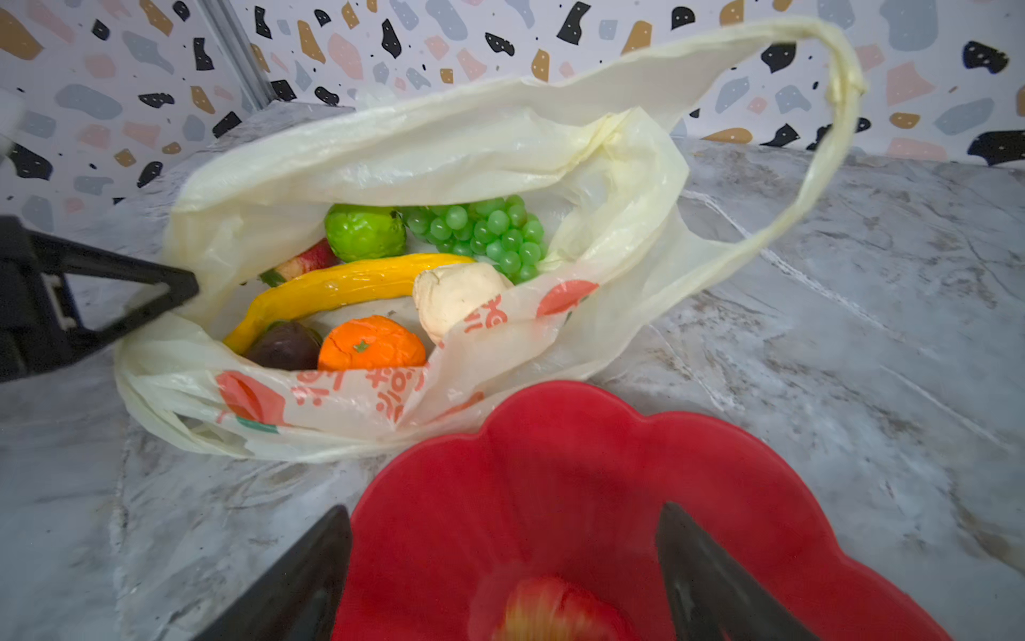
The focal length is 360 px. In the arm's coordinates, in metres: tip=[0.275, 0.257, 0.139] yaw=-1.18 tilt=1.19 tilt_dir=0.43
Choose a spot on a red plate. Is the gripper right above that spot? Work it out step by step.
Red plate: pixel (535, 497)
Spot straight below the gripper: (527, 582)
Gap right in the picture ≈ 0.006 m
Gap up in the picture ≈ 0.038 m
Picture right, in the arm's axes = (cos(yaw), sin(yaw)) = (cos(-1.18), sin(-1.18)) = (0.381, -0.925)
Picture up, in the arm's axes = (-sin(yaw), cos(yaw)) = (0.925, 0.381)
Move = gap right · picture right + gap up · picture up = 0.006 · (0.381, -0.925) + 0.038 · (0.925, 0.381) = (0.037, 0.009) m
Target = tip + move = (0.275, 0.257) + (0.037, 0.009) = (0.312, 0.266) m
Length of the move = √(0.037² + 0.009²) = 0.038 m
Lined up (within 0.02 m)? 0.038 ≥ 0.02, so no
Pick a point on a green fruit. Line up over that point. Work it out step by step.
Green fruit: pixel (364, 232)
Spot straight below the gripper: (527, 582)
Gap right in the picture ≈ -0.128 m
Gap up in the picture ≈ 0.226 m
Picture right, in the arm's axes = (cos(yaw), sin(yaw)) = (cos(-1.18), sin(-1.18)) = (0.381, -0.925)
Picture up, in the arm's axes = (-sin(yaw), cos(yaw)) = (0.925, 0.381)
Move = gap right · picture right + gap up · picture up = -0.128 · (0.381, -0.925) + 0.226 · (0.925, 0.381) = (0.160, 0.205) m
Target = tip + move = (0.275, 0.257) + (0.160, 0.205) = (0.435, 0.462) m
Length of the move = √(0.160² + 0.205²) = 0.260 m
Already lined up (within 0.02 m)? 0.260 ≥ 0.02, so no
